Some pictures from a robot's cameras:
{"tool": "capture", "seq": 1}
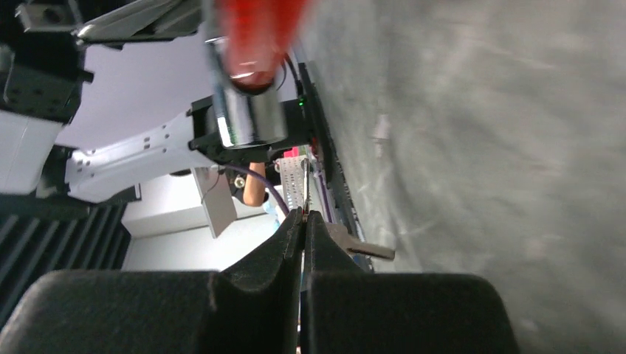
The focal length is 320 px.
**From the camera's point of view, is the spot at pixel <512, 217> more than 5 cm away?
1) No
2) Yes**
2)

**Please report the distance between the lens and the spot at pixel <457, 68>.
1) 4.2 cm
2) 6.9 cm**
2)

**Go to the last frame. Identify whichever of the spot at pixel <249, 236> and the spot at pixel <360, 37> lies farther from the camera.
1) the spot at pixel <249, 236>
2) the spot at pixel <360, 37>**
1)

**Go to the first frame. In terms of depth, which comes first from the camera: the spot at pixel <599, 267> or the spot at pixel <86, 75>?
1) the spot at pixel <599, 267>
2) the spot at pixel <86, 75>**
1)

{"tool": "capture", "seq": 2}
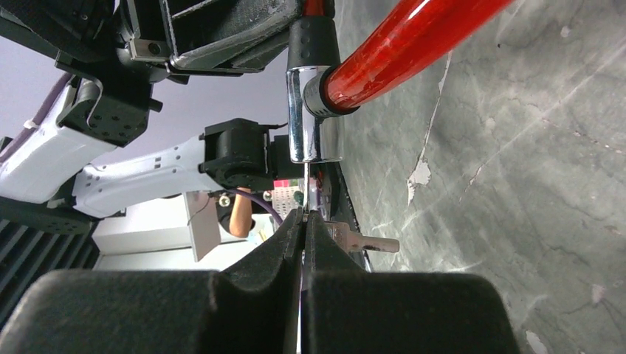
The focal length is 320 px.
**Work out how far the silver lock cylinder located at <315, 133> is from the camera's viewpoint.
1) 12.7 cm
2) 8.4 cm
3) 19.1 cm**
1)

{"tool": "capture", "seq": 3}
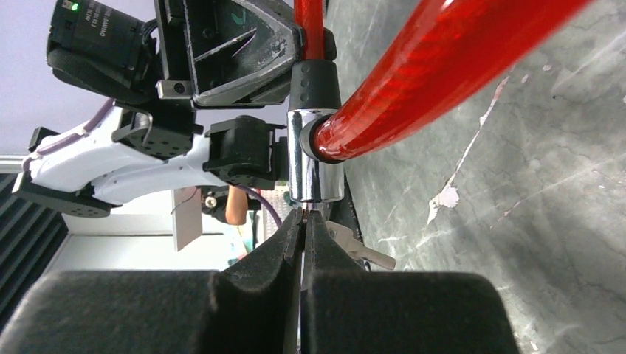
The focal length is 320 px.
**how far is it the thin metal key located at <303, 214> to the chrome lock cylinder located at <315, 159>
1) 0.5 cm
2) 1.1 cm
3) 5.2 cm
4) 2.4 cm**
4)

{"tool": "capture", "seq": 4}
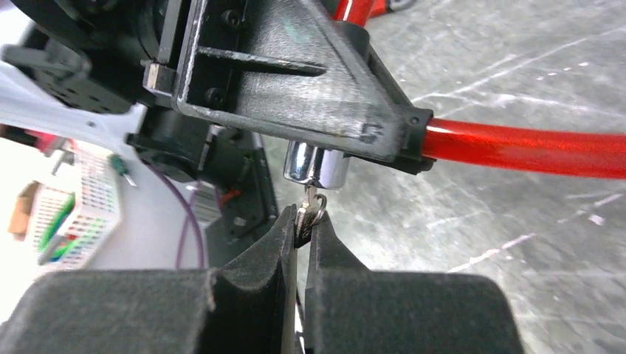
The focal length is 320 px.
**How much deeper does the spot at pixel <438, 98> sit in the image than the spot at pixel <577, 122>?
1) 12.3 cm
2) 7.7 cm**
2)

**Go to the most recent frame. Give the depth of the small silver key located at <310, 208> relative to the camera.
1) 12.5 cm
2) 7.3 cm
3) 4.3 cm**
1)

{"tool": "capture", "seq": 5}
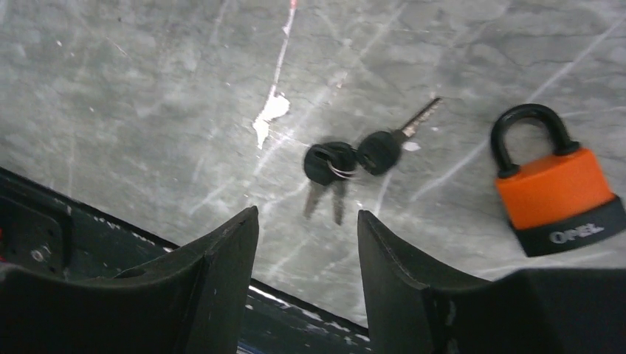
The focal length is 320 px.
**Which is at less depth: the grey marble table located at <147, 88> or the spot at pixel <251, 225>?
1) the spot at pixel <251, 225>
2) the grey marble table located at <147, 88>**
1)

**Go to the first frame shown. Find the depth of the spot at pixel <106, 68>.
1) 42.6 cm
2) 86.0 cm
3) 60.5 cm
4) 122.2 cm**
3)

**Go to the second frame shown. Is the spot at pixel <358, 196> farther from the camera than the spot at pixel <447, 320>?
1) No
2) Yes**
2)

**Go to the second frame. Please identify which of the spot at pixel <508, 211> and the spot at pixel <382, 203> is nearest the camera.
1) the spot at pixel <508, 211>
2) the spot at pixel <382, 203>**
1)

